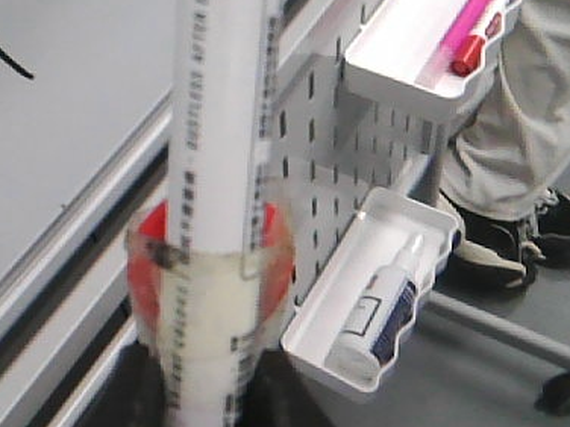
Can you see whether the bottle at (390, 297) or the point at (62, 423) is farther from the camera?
bottle at (390, 297)
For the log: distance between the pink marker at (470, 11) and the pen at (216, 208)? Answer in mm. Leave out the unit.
524
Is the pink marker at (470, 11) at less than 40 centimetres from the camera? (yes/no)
no
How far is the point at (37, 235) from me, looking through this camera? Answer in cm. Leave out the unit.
27.7
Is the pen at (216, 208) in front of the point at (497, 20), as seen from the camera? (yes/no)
yes
